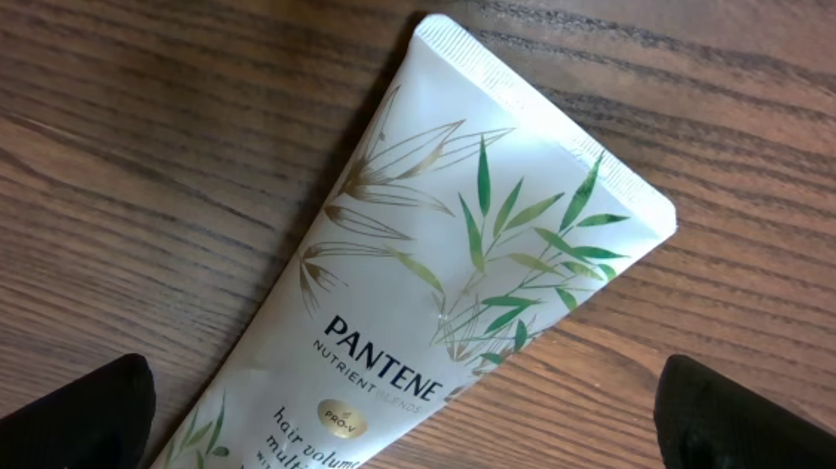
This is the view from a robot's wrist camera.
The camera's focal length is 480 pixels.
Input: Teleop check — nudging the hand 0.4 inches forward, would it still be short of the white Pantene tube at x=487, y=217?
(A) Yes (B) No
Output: (A) Yes
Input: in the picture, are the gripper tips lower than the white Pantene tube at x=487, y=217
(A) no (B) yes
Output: (B) yes
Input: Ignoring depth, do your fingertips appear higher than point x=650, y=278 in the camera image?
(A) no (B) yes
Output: (A) no
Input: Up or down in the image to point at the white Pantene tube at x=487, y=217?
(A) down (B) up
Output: (B) up
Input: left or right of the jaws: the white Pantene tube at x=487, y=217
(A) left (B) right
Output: (B) right
